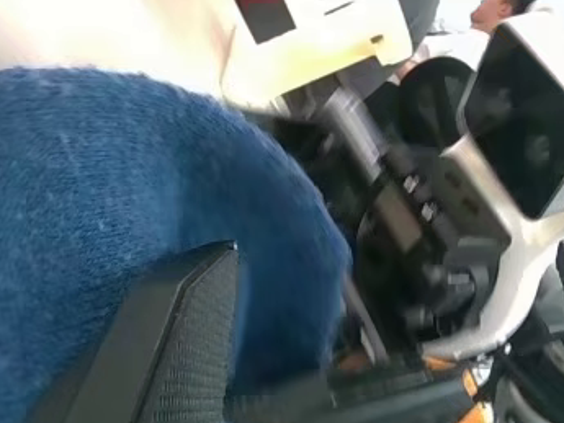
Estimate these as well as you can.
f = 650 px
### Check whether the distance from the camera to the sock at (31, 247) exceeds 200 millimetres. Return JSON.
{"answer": false}

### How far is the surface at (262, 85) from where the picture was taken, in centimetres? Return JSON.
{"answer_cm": 45.7}

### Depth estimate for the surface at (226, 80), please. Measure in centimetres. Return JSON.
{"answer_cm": 38.5}

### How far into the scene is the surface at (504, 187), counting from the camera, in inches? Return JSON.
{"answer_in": 6.2}

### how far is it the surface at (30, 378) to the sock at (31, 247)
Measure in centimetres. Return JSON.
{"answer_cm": 1.6}

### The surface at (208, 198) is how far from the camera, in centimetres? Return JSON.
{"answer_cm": 11.1}

